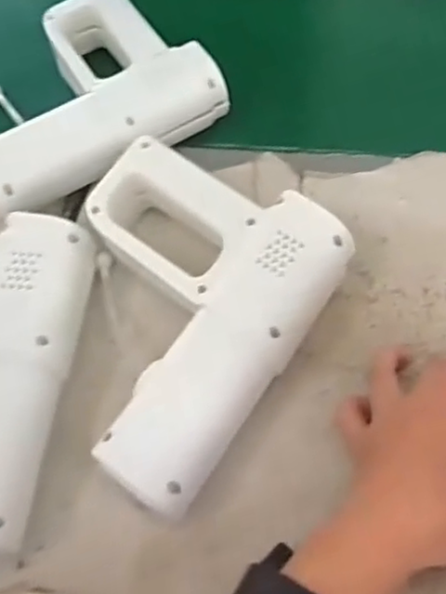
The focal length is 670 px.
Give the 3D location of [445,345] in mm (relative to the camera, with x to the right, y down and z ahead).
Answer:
(155, 32, 466)

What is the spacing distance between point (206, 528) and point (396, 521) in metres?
0.127

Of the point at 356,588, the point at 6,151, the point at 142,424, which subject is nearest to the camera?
the point at 356,588

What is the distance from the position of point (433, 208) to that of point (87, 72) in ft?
1.049

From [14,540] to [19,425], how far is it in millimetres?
64

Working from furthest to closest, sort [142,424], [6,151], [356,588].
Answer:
[6,151], [142,424], [356,588]

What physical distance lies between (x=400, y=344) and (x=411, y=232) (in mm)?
88

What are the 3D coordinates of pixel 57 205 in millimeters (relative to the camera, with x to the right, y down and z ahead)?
(-136, -78, 563)

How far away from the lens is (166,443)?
0.413m

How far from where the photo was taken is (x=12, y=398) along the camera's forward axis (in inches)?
17.46

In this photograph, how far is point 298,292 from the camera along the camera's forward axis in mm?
437

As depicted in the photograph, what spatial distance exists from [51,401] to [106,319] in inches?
2.69

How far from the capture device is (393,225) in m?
0.504

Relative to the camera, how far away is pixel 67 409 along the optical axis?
472 millimetres

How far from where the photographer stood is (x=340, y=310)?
48.5 cm

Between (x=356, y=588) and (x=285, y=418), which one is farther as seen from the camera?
(x=285, y=418)

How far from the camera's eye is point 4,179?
51.2cm

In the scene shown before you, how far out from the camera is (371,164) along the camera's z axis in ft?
1.746

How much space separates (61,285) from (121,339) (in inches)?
2.28

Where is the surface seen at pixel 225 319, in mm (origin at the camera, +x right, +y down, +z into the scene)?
(2, 12, 427)

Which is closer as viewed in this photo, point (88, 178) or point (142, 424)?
point (142, 424)

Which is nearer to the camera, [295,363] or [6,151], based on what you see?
[295,363]

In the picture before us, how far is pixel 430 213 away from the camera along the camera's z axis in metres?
0.503
